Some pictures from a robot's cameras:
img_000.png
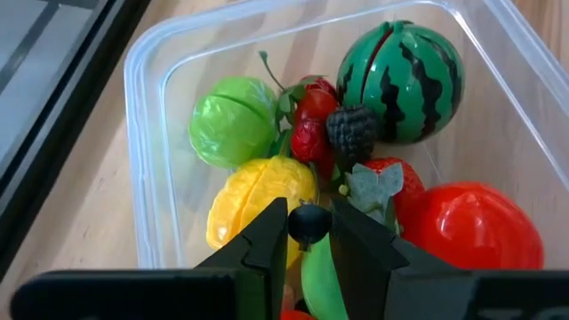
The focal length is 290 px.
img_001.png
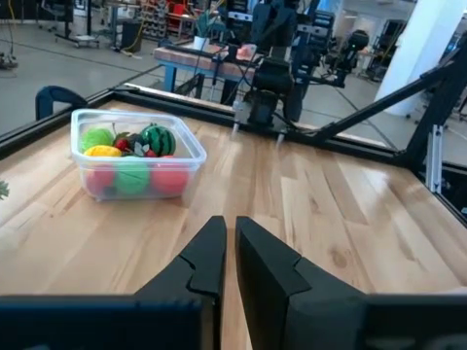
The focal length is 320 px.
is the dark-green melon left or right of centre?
left
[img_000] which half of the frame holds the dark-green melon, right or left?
right
